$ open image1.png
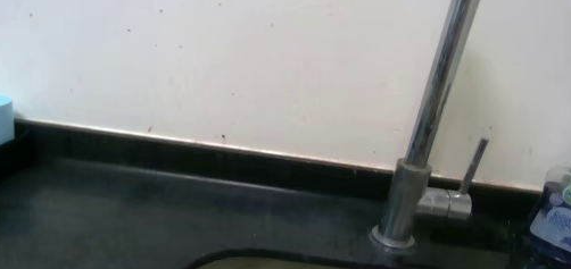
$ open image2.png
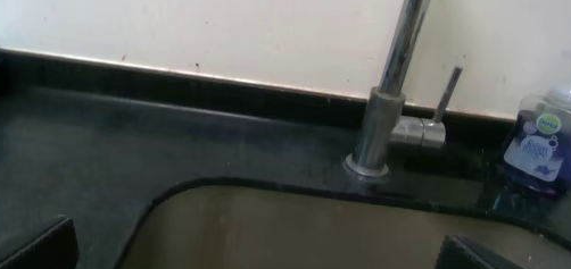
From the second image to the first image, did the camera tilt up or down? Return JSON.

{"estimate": "up"}

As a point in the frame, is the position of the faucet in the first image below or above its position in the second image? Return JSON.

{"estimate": "below"}

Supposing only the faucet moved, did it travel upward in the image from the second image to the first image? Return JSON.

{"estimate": "no"}

